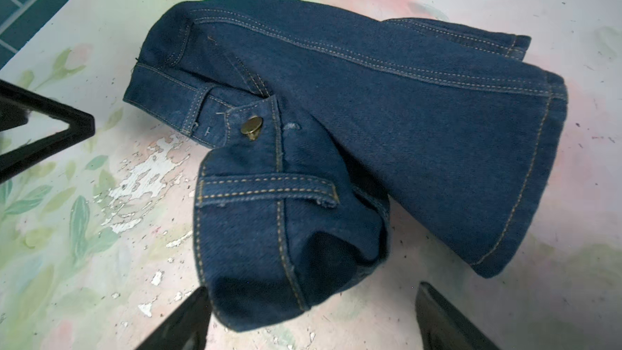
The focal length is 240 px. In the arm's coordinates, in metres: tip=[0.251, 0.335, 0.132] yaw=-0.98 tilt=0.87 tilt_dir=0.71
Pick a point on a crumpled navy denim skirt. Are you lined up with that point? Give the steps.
Crumpled navy denim skirt: pixel (404, 124)
Going straight down, the gripper lands at: (325, 277)
Offset right in the image ~ 0.063 m
Offset up in the image ~ 0.095 m
Image right, in the arm's axes = (cos(yaw), sin(yaw)) = (cos(-0.98), sin(-0.98)) = (0.557, -0.830)
Image up, in the arm's axes = (-sin(yaw), cos(yaw)) = (0.830, 0.557)
Move = offset right * image right + offset up * image up = 0.063 * (0.557, -0.830) + 0.095 * (0.830, 0.557) = (0.114, 0.001) m
Target = tip + move = (0.251, 0.335) + (0.114, 0.001) = (0.365, 0.336) m
Distance to move = sqrt(0.114**2 + 0.001**2) = 0.114 m
Lined up (within 0.02 m)? 0.114 >= 0.02, so no
